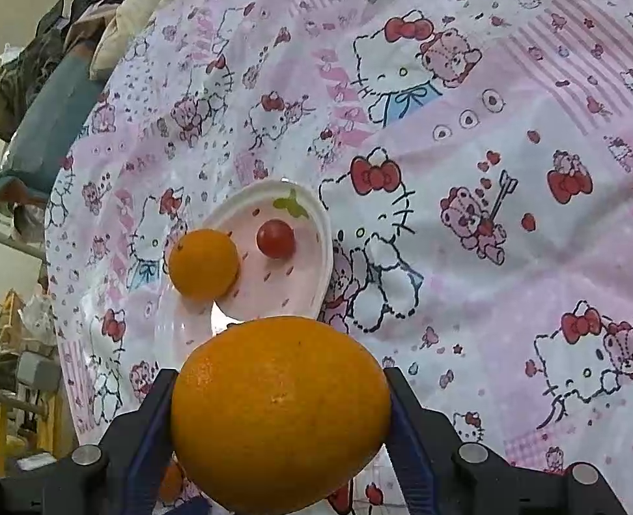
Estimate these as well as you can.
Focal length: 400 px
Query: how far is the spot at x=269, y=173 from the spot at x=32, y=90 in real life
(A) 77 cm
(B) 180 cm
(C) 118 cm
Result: A
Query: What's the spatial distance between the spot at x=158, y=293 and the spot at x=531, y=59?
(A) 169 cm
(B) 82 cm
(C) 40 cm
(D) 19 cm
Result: C
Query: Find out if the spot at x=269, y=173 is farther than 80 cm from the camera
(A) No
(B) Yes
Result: A
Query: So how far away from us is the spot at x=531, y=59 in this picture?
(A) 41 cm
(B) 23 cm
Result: B
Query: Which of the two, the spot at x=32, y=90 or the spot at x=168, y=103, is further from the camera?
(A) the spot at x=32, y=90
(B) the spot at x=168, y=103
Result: A
